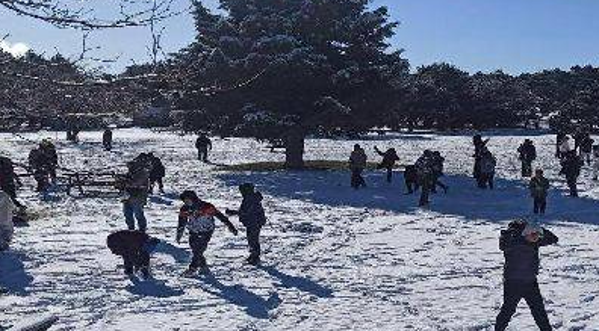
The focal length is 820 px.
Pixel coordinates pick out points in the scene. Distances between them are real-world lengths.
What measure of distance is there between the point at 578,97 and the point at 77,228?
58.6m

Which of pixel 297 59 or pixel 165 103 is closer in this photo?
pixel 165 103

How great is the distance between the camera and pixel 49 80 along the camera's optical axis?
6.02 metres

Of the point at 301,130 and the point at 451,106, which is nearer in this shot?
the point at 301,130

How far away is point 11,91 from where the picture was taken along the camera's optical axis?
19.9 ft

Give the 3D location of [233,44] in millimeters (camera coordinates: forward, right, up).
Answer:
(34341, -2754, 5041)

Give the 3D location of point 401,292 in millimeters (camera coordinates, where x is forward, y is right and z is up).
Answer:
(12336, 1535, -1913)

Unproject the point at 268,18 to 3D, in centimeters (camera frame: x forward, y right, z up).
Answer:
(3481, -132, 617)

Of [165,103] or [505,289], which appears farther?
[505,289]

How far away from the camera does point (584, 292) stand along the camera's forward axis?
12037mm

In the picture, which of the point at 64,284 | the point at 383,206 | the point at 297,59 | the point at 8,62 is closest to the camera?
the point at 8,62

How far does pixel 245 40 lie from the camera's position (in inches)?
1359

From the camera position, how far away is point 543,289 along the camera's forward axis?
12.4 meters

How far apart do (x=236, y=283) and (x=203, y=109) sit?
2138 centimetres

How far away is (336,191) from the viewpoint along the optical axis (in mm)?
27154

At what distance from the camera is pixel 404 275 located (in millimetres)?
13657

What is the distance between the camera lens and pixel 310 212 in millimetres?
22159

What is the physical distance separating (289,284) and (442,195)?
13.5 m

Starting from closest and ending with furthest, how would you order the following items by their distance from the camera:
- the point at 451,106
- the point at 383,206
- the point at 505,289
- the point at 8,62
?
the point at 8,62, the point at 505,289, the point at 383,206, the point at 451,106

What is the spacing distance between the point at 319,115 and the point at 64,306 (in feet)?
78.8

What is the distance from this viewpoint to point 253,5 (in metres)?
36.3

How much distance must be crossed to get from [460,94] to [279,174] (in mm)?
42329

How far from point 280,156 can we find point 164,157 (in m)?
6.17
